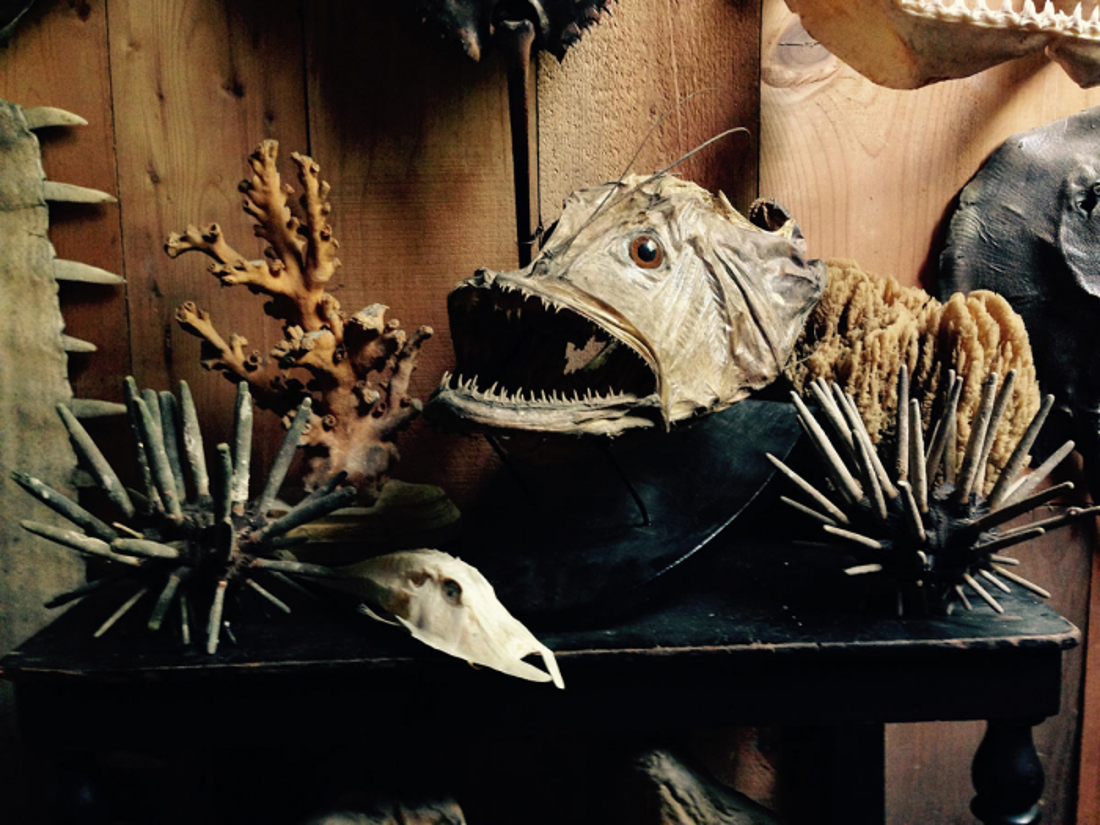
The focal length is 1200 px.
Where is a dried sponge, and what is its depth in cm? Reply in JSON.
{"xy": [923, 343], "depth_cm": 79.1}
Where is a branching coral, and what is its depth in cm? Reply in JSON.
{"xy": [310, 329], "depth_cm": 78.0}
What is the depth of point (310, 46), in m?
0.872
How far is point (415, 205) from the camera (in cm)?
88.9
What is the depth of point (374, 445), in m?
0.774
